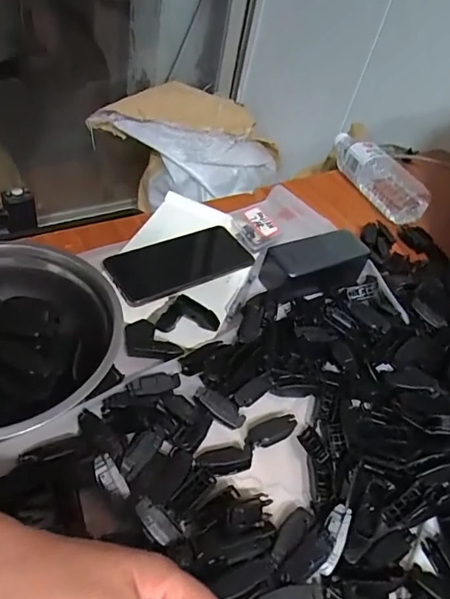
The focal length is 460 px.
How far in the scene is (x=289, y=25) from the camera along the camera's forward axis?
1.185m

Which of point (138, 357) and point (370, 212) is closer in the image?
point (138, 357)

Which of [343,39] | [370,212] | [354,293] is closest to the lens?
[354,293]

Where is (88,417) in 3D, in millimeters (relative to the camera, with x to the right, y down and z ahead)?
(-112, 97, 380)

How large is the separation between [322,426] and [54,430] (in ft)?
0.763

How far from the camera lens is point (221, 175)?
118.6cm

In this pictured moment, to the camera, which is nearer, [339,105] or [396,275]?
[396,275]

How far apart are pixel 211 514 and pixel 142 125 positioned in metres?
0.895

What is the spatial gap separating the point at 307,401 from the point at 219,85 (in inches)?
40.52

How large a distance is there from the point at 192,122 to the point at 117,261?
2.497 ft

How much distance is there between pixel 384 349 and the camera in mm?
455

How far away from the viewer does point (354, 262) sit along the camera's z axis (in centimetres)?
54.5

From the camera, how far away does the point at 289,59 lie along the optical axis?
1.284 metres

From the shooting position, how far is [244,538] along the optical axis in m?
0.336

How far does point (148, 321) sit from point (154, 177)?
0.838m

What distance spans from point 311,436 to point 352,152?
19.06 inches

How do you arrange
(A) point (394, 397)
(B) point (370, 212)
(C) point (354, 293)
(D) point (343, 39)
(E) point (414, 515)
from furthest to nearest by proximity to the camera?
(D) point (343, 39), (B) point (370, 212), (C) point (354, 293), (A) point (394, 397), (E) point (414, 515)

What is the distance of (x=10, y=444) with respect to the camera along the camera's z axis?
13.93 inches

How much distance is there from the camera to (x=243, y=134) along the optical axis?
3.662 feet

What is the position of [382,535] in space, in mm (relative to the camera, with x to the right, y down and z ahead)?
(124, 185, 364)

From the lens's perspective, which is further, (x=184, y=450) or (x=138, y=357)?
(x=138, y=357)

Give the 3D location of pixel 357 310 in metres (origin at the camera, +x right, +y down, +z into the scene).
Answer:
(0.137, 0.011, 0.475)

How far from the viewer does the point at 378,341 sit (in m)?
0.470
